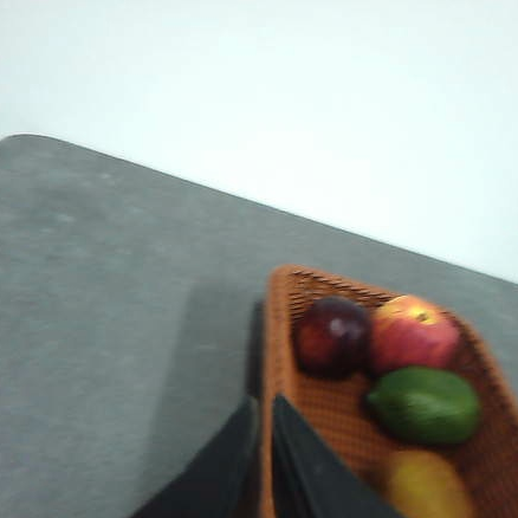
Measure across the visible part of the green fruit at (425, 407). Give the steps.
Real size ≈ 7.9 cm
Edges: (366, 397), (479, 416)
Apparent size = √((479 − 366)² + (416 − 397)²) = 115 px
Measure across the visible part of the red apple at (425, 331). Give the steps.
Real size ≈ 7.0 cm
Edges: (371, 336), (458, 329)
Apparent size = √((458 − 371)² + (336 − 329)²) = 87 px
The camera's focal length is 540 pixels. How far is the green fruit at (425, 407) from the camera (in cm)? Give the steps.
Depth = focal length × real size / apparent size = 540 × 7.9 / 115 = 37.1 cm
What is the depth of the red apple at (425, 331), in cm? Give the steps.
Depth = focal length × real size / apparent size = 540 × 7.0 / 87 = 43.4 cm
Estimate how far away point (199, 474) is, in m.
0.09
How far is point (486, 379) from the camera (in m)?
0.42
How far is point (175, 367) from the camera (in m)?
0.40
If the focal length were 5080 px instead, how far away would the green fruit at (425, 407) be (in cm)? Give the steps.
Depth = focal length × real size / apparent size = 5080 × 7.9 / 115 = 349.0 cm
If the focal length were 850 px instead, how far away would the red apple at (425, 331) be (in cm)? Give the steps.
Depth = focal length × real size / apparent size = 850 × 7.0 / 87 = 68.4 cm
